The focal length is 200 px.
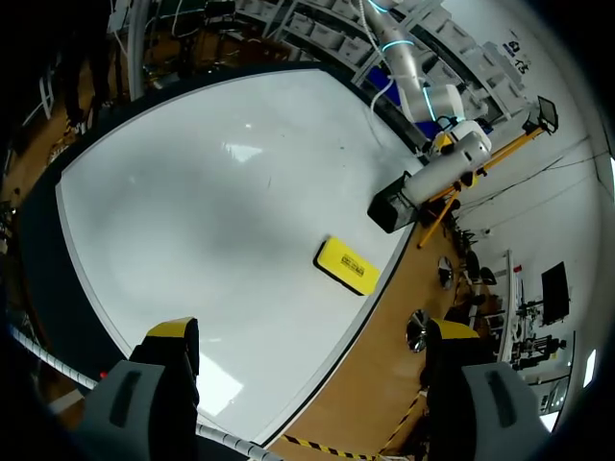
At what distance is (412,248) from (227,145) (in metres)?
1.751

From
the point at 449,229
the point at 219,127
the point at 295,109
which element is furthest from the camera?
the point at 449,229

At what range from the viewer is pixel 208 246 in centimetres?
24.9

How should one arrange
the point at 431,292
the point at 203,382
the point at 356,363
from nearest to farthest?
the point at 203,382 → the point at 356,363 → the point at 431,292

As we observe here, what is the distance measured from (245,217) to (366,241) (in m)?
0.223

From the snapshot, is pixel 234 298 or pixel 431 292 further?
pixel 431 292

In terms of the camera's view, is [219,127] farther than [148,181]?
Yes

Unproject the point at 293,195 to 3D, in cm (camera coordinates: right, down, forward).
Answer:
(-3.2, -6.7, 33.7)

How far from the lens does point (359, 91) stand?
0.631 meters

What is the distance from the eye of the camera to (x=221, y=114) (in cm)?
32.6

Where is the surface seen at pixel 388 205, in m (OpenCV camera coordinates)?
(0.157, -0.062, 0.396)

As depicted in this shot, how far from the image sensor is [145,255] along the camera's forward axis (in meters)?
0.202

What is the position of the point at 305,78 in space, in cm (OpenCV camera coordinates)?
(-2.4, -50.1, 50.5)

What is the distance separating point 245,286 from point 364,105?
0.687m

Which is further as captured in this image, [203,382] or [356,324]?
[356,324]

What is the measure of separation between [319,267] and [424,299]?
166.1cm

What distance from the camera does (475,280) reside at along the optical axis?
146.4 cm

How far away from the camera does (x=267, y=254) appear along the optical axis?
0.284 m

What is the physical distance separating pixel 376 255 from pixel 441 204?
1881 millimetres

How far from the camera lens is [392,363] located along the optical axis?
1.197m

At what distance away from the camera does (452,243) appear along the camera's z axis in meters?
2.114

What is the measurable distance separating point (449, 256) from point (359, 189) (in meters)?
2.195

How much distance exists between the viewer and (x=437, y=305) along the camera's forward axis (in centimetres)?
161.3
